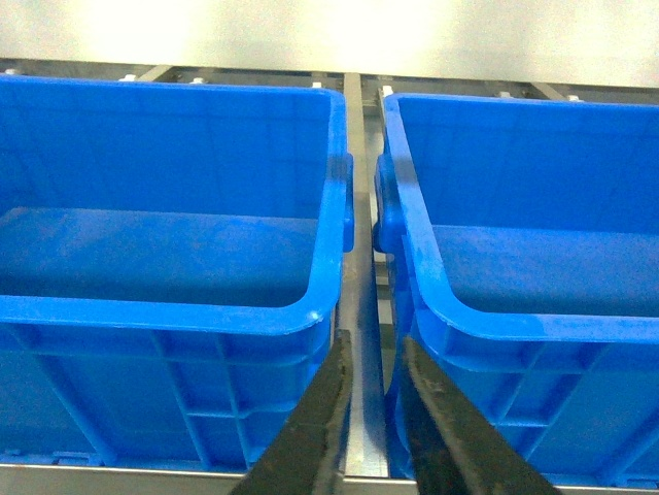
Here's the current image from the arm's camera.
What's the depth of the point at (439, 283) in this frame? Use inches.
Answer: From where the picture was taken, the point at (439, 283) is about 8.0 in away.
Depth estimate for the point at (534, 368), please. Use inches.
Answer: The point at (534, 368) has a depth from the camera of 7.8 in.
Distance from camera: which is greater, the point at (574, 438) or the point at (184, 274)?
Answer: In this photo, of the point at (574, 438) and the point at (184, 274), the more distant one is the point at (184, 274).
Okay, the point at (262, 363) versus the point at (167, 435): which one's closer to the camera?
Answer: Between the point at (262, 363) and the point at (167, 435), the one closer to the camera is the point at (262, 363).
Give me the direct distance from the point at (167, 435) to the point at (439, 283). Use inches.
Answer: The point at (439, 283) lies at a distance from the point at (167, 435) of about 7.3 in.
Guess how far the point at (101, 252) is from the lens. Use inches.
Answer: From the look of it, the point at (101, 252) is 18.3 in from the camera.
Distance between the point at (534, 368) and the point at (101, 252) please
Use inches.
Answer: The actual distance between the point at (534, 368) and the point at (101, 252) is close to 17.9 in.
